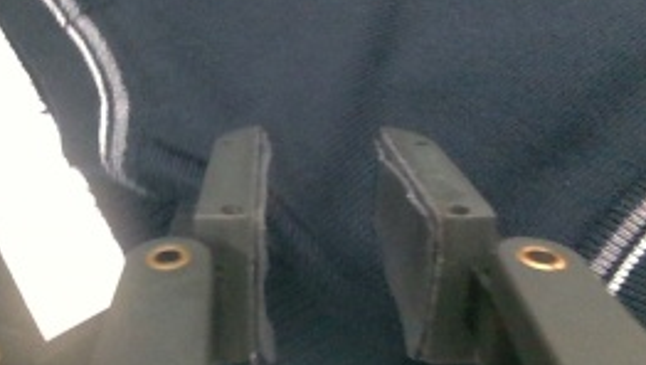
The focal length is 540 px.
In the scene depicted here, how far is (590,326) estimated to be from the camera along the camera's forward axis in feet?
0.201

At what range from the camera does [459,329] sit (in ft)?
0.273

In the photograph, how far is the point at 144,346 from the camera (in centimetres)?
5.6

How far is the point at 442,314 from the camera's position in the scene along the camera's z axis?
0.082m

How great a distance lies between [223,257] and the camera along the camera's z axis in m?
0.077
